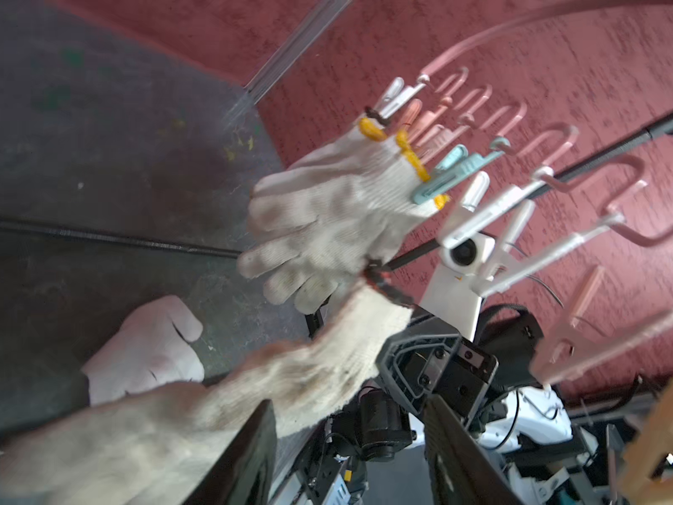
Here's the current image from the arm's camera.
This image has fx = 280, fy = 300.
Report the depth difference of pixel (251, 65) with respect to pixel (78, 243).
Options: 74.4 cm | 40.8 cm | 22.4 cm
40.8 cm
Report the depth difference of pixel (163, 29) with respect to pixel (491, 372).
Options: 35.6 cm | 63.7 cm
35.6 cm
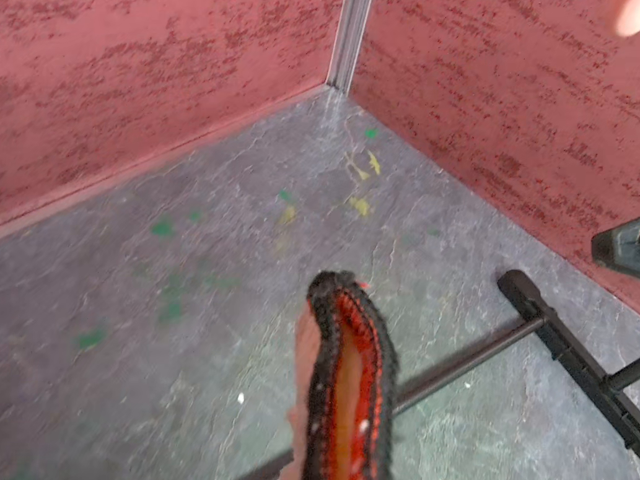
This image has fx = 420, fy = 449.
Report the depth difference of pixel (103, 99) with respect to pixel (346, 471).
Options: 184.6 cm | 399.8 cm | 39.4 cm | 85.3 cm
39.4 cm
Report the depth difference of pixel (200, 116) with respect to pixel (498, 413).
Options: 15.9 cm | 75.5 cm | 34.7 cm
15.9 cm
